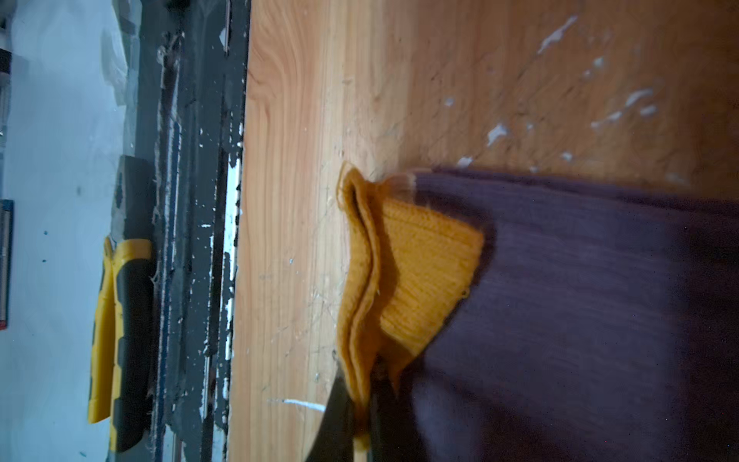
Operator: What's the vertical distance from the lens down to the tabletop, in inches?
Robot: roughly 3.8 inches
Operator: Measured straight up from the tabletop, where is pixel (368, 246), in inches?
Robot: roughly 0.8 inches
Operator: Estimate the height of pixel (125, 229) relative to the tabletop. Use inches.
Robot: roughly 0.7 inches
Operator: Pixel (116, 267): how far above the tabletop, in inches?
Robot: roughly 0.7 inches
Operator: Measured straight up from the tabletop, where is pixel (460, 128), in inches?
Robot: roughly 0.0 inches
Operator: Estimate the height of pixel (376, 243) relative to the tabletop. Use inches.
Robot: roughly 0.8 inches
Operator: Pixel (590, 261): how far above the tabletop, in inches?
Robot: roughly 0.0 inches
